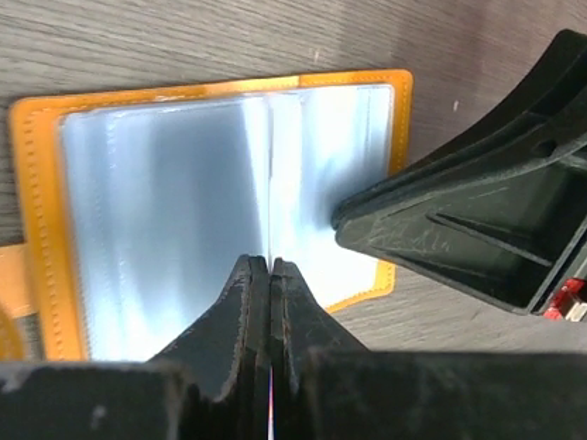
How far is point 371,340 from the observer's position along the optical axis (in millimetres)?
278

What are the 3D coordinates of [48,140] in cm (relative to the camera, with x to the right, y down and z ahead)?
(-6.6, -2.1, 14.7)

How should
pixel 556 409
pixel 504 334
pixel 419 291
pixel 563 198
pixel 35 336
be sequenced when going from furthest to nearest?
1. pixel 504 334
2. pixel 419 291
3. pixel 563 198
4. pixel 35 336
5. pixel 556 409

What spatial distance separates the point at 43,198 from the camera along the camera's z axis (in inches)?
5.88

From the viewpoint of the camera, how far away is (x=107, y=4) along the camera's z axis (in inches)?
5.92

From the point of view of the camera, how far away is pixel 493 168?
197mm

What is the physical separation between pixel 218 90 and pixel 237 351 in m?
0.12

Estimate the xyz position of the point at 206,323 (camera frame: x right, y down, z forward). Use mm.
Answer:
(-15, 18, 97)

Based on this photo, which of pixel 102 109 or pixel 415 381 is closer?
pixel 415 381

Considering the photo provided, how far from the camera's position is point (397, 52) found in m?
0.24

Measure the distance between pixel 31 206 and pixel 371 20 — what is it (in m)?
0.15

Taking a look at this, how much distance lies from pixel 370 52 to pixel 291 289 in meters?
0.14

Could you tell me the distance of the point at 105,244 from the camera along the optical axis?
6.49 inches

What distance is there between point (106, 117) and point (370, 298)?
0.521 feet

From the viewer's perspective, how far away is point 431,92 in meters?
0.26

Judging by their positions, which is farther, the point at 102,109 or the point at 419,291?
the point at 419,291

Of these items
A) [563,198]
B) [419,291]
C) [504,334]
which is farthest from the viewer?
[504,334]

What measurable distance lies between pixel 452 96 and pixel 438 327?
0.13 meters

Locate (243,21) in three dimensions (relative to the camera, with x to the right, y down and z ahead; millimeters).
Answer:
(-17, -66, 182)

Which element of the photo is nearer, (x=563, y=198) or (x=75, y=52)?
(x=75, y=52)

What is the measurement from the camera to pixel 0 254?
147mm

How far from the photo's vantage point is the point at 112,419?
0.03 m
